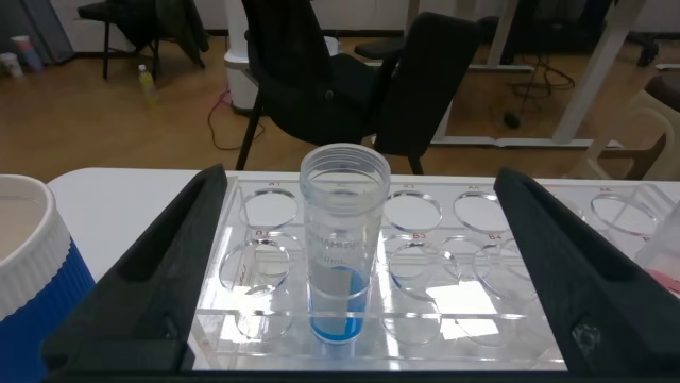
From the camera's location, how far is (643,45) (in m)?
2.374

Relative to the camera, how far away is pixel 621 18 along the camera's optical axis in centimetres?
125.4

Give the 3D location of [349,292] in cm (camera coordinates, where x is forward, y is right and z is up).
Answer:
(13.3, 0.6, -3.9)

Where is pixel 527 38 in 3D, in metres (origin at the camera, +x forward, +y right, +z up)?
(2.549, 1.449, 1.134)

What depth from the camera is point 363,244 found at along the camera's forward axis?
0.120m

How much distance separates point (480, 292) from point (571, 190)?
74mm

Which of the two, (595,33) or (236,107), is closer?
(236,107)

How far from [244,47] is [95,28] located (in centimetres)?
148.2

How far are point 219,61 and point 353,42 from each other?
1090 mm

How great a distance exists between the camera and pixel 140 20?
1.964 m

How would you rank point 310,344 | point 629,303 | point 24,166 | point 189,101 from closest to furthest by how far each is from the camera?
point 629,303
point 310,344
point 24,166
point 189,101

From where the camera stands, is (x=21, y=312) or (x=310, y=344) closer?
(x=21, y=312)

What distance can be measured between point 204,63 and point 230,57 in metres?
0.832

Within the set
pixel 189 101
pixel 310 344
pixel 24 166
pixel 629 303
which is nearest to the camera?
pixel 629 303

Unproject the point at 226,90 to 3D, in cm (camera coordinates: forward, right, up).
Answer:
(206.2, -64.6, 59.7)

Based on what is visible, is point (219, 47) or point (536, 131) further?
point (219, 47)

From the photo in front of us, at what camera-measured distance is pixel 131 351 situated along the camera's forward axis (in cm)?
7.3

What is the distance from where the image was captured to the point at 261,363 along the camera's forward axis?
18.0 centimetres

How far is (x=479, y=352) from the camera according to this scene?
184 mm

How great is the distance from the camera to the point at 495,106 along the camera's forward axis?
1.947 m

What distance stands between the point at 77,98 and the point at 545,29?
10.552ft

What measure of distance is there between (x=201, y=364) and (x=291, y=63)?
31.36 inches

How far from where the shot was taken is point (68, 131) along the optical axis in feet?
5.625
